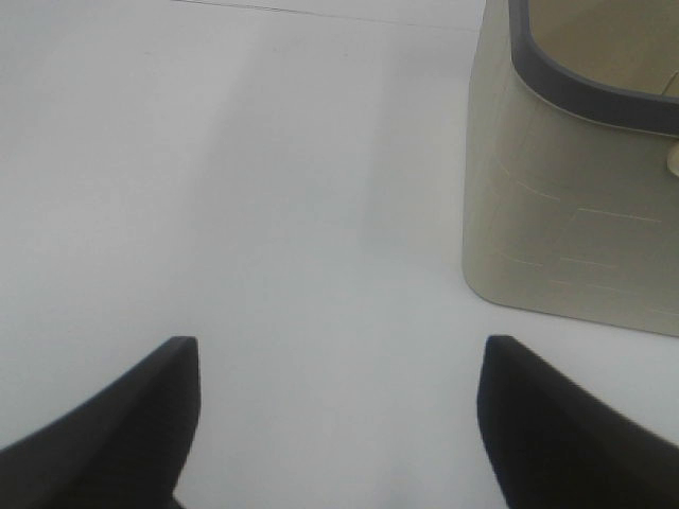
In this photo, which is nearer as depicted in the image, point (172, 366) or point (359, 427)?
point (172, 366)

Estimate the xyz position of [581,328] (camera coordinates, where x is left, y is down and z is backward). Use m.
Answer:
(-0.186, 0.071, -0.412)

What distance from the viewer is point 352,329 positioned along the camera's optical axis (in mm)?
400

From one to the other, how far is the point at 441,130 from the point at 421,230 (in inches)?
5.47

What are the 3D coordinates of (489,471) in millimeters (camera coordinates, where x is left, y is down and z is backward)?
(-96, 151, -343)

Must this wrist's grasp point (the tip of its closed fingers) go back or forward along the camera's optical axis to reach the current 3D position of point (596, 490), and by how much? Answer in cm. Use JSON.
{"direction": "back", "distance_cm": 4.7}

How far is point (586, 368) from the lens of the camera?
0.391 metres

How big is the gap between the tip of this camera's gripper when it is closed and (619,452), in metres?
0.060

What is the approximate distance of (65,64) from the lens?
1.903 ft

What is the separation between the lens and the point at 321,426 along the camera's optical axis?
354 mm

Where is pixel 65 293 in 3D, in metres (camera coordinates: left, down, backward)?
(0.208, 0.043, -0.405)

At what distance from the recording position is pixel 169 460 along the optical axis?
0.101m

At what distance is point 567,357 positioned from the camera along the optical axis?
15.58 inches

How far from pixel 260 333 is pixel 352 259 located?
0.325 feet

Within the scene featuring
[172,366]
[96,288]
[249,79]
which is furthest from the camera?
[249,79]

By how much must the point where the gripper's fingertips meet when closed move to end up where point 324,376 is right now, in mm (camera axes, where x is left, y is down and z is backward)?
(11, 68, -255)

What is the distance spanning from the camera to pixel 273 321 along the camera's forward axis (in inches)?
15.73

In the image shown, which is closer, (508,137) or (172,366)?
(172,366)

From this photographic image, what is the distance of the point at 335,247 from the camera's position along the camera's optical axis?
44.6 cm

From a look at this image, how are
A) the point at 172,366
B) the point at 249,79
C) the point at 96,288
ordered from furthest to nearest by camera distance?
the point at 249,79
the point at 96,288
the point at 172,366

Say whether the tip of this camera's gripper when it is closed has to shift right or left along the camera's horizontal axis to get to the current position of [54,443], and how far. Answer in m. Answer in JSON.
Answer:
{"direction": "left", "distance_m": 0.040}

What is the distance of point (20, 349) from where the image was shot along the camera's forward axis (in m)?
0.375

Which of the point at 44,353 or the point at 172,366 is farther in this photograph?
the point at 44,353

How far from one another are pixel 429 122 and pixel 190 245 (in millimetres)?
277

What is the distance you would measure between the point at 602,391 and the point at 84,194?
44.4 cm

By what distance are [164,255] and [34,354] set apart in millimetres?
114

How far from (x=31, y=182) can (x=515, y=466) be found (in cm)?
48.8
